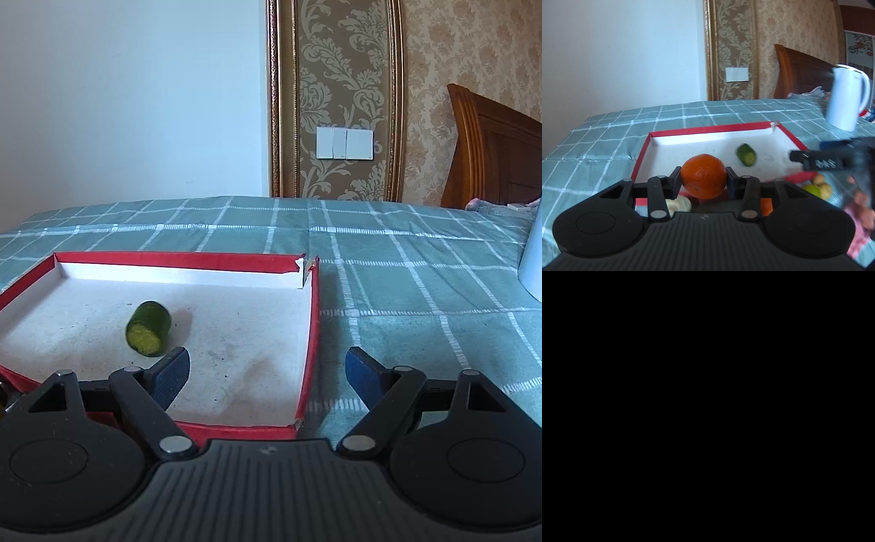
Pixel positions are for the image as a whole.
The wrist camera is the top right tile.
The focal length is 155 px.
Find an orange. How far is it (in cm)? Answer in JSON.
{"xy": [704, 176], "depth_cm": 11.9}
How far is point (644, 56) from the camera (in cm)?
71.6
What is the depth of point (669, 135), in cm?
34.4
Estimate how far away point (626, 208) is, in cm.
5.9
